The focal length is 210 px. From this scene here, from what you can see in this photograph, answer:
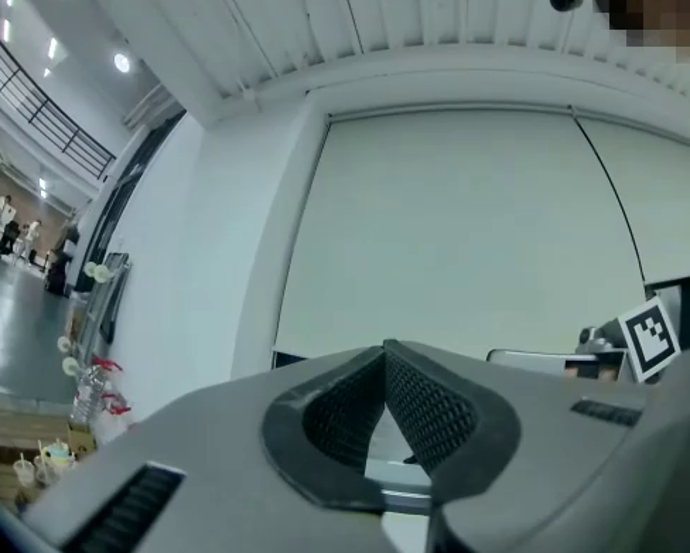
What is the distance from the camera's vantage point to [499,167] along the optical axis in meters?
0.766

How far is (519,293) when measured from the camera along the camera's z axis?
0.647 meters

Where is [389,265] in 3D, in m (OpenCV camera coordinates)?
(0.181, -0.044, 0.856)

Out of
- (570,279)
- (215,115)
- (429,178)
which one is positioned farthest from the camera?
(215,115)

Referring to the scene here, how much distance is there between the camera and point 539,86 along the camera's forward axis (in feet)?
2.029

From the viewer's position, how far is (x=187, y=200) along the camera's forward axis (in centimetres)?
120.4

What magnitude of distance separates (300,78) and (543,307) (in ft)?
6.084

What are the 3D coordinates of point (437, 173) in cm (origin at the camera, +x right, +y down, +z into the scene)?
(43.8, -49.1, 87.5)

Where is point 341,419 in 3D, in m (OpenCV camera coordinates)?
(-0.003, 0.055, 0.077)

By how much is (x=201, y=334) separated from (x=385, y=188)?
1.056 metres

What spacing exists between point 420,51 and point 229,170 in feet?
4.451

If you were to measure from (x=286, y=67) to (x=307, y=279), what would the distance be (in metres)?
1.509

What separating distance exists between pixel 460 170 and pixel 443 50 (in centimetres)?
81.2

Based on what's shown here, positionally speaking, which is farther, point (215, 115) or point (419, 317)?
point (215, 115)

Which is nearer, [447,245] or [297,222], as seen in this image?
[447,245]

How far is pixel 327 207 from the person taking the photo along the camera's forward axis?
40.90 inches

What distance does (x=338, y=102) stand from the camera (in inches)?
43.79

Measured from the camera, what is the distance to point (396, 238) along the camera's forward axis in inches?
34.39

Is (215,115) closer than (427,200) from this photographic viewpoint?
No

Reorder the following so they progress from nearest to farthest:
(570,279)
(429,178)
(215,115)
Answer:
(570,279), (429,178), (215,115)

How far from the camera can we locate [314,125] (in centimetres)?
110.1

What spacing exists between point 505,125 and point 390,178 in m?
0.770

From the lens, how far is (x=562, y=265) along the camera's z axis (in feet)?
1.945
